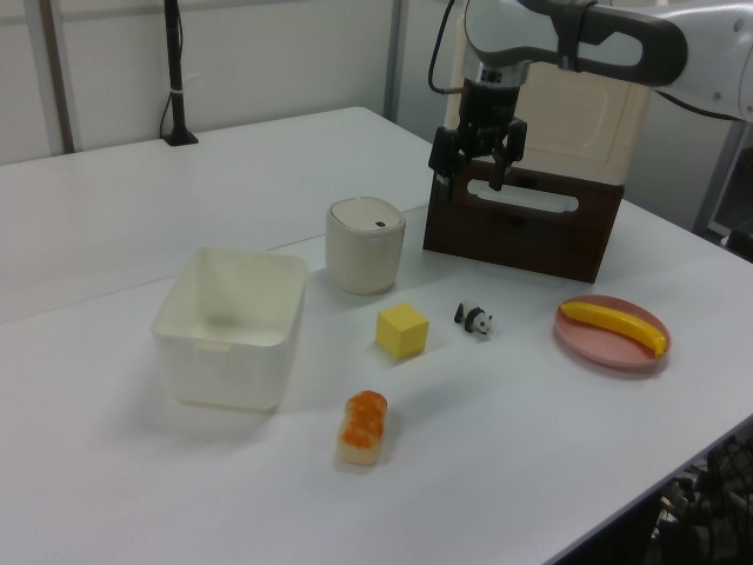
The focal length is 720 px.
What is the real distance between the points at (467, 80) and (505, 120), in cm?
7.5
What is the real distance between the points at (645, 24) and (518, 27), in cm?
13.4
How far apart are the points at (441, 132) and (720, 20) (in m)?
0.391
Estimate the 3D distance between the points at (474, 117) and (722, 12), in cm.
35.6
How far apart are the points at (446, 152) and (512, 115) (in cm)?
10.0
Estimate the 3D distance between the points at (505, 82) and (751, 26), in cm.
33.1
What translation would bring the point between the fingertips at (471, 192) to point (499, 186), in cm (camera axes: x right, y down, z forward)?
4.3, -1.0, 1.0
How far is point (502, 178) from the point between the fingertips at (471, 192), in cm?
5.1
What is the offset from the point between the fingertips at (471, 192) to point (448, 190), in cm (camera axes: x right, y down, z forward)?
-3.6, 0.1, -3.8
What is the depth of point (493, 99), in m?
0.928
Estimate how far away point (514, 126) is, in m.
1.011
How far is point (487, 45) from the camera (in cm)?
77.3
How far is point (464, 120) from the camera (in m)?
0.962
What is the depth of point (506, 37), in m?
0.753
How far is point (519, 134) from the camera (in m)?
1.013
